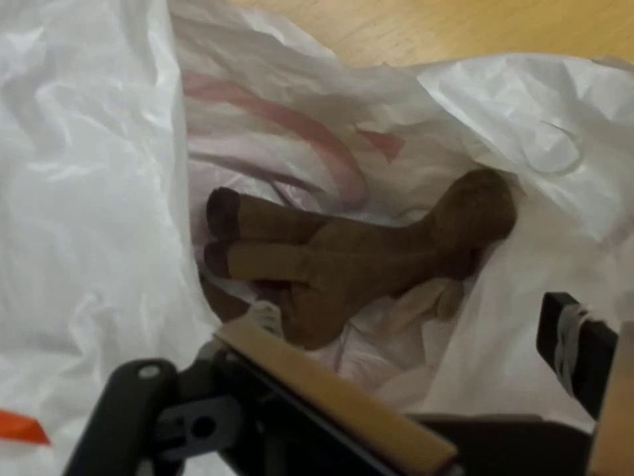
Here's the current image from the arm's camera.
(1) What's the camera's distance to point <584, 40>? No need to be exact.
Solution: 375 mm.
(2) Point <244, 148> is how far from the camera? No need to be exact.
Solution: 321 mm.
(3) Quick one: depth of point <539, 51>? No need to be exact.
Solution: 371 mm.
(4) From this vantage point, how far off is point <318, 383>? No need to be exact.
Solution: 94 mm.
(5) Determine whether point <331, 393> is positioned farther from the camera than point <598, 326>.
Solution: No.
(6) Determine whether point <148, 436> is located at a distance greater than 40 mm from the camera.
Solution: Yes.
